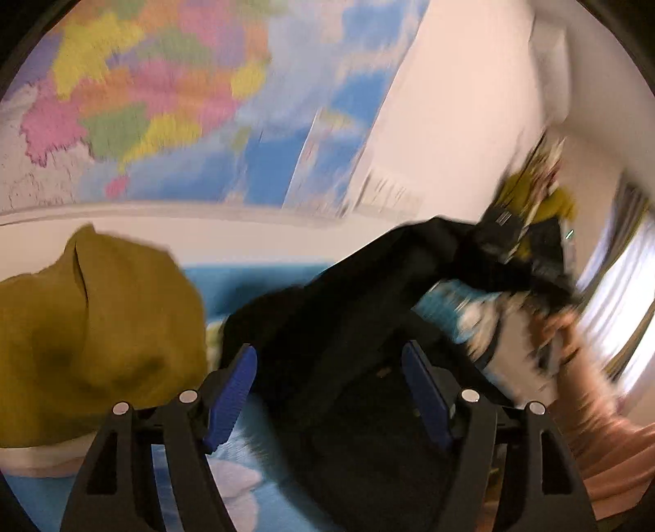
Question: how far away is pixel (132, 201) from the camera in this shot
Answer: ~26.0 centimeters

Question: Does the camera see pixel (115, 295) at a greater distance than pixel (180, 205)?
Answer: nope

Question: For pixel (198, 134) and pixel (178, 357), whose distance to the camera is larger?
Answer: pixel (198, 134)

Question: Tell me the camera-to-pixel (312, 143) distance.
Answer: ~38.2 centimeters

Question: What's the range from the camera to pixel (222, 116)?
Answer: ~27.2 centimeters

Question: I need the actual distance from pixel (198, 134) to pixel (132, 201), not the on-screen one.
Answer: ~13.0 centimeters

